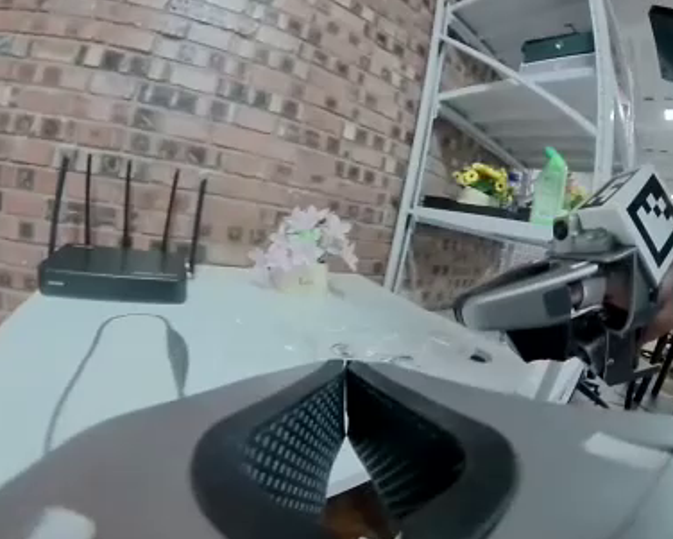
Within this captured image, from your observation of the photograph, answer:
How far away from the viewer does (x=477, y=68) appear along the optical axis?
3.208 ft

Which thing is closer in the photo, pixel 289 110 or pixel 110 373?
pixel 110 373

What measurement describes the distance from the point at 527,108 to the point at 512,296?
916mm

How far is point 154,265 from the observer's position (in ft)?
1.454

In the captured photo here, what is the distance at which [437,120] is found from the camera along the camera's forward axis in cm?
92.8

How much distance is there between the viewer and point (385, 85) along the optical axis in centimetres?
77.4

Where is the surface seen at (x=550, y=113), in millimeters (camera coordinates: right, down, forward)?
(716, -488, 653)

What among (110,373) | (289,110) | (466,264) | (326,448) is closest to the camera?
(326,448)

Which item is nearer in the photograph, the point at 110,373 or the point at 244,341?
the point at 110,373

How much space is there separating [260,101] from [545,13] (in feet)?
3.622

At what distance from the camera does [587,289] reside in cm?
14.1

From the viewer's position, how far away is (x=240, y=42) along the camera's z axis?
1.726 ft

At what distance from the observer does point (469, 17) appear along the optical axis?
0.745m

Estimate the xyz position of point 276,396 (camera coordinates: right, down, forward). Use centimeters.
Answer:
(-1.9, 4.2, 8.5)

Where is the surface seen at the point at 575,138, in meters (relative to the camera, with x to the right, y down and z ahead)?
(0.918, -0.461, 0.742)

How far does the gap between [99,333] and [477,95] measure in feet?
3.655

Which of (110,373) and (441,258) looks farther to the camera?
(441,258)

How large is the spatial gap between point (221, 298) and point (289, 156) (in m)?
0.425

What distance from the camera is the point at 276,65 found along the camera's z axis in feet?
1.944

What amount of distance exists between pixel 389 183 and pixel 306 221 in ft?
1.510

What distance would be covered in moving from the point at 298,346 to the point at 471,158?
1.147 m

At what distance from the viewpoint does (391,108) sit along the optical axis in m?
0.812

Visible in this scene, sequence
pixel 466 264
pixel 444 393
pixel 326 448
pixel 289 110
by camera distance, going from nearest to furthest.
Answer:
pixel 444 393
pixel 326 448
pixel 289 110
pixel 466 264
